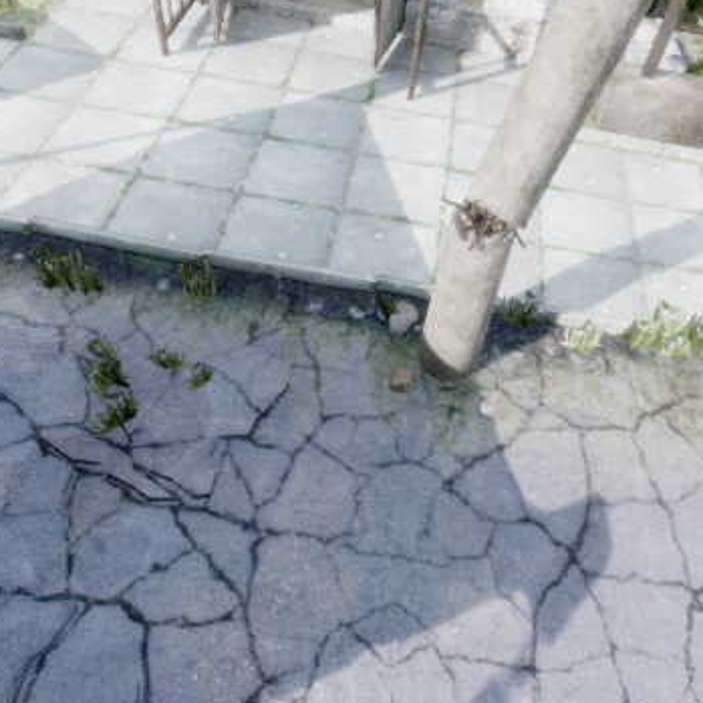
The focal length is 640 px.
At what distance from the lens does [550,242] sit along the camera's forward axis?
6.38 m

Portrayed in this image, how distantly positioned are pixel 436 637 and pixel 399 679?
34 cm

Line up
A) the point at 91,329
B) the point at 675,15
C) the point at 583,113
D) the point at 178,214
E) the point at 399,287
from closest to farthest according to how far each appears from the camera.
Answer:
the point at 583,113 → the point at 91,329 → the point at 399,287 → the point at 178,214 → the point at 675,15

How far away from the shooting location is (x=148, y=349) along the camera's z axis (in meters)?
5.20

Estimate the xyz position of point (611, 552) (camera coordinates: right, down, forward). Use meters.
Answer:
(1.82, 1.41, 4.26)

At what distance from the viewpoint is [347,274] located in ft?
18.6

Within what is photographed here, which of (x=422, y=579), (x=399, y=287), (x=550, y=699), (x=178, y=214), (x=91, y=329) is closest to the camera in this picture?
(x=550, y=699)

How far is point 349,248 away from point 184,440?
244 centimetres

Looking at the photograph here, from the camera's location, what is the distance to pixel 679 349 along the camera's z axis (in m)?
5.40

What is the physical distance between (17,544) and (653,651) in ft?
13.3

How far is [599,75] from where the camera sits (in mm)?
3219

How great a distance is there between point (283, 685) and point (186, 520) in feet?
4.06

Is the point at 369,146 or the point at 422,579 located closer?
the point at 422,579

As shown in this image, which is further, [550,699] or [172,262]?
[172,262]

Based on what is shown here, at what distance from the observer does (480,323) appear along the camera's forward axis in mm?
4671

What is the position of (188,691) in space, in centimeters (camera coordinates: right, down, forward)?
(-91, 193, 361)

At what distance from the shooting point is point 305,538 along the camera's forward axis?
4234mm

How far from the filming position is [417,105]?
783 centimetres

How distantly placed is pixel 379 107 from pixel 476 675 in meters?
6.26

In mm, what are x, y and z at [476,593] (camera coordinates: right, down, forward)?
(821, 1581, 4037)

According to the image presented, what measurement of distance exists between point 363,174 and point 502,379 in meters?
2.88

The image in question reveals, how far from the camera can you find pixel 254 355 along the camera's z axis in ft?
16.7

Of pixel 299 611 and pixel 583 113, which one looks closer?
pixel 583 113
